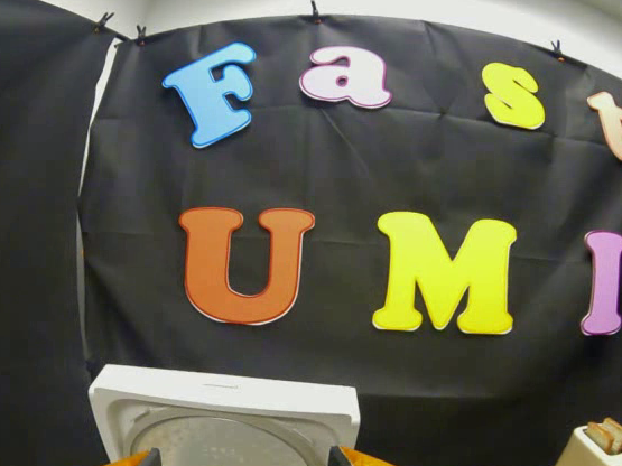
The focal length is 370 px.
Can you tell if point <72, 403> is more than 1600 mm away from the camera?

no

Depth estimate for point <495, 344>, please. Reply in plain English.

Point <495, 344> is at a depth of 710 mm.

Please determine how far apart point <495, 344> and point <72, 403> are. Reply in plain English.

The estimated distance from point <72, 403> to point <495, 344> is 1056 mm.

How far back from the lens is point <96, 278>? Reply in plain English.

In this image, the depth of point <96, 278> is roughly 782 mm.

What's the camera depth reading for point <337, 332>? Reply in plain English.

Point <337, 332> sits 738 mm from the camera.

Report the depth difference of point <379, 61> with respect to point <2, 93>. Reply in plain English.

Point <379, 61> sits deeper in the scene than point <2, 93>, by 285 mm.

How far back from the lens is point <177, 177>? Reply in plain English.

The image puts point <177, 177> at a depth of 846 mm.

